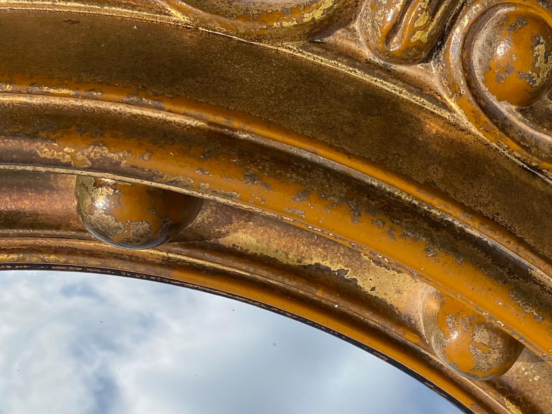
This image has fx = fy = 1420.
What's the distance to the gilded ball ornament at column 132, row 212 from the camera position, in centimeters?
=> 39 centimeters
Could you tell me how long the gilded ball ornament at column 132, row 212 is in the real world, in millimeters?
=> 32 millimeters
